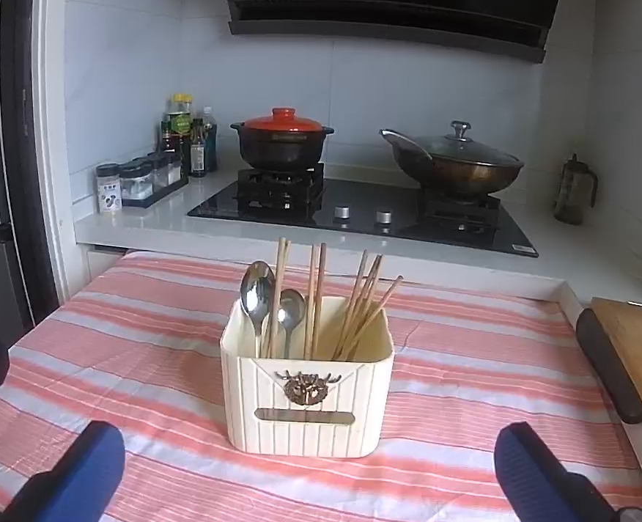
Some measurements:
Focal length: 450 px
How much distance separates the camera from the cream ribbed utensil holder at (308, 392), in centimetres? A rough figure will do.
about 40 cm

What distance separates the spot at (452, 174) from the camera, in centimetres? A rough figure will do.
about 92 cm

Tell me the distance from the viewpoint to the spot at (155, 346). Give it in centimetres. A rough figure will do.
about 60 cm

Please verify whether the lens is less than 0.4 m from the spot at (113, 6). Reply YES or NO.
NO

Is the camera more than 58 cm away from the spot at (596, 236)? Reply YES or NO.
YES

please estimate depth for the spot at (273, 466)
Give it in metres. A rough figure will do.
about 0.42 m

